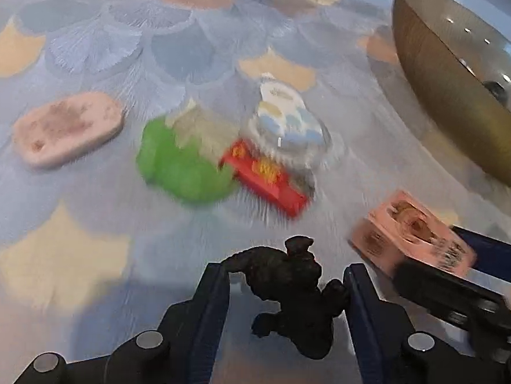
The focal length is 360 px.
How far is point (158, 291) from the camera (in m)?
0.127
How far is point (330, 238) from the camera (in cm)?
17.1
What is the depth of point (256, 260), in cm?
11.3
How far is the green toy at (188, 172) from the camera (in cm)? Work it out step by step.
Physical size ≈ 4.5 cm
Edges: (141, 140), (224, 197)
Size in pixels = √((224 - 141)² + (197 - 140)²) = 101 px
Depth = focal length · physical size / size in pixels = 360 · 4.5 / 101 = 16.0 cm
